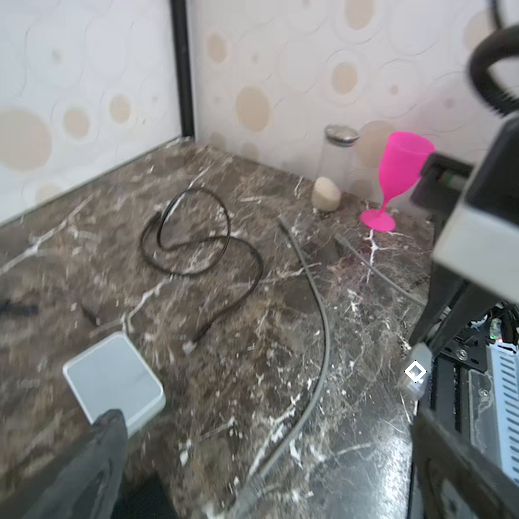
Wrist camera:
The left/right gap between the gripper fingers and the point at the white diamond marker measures 8.4cm to the right.
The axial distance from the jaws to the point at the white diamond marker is 5.7cm.
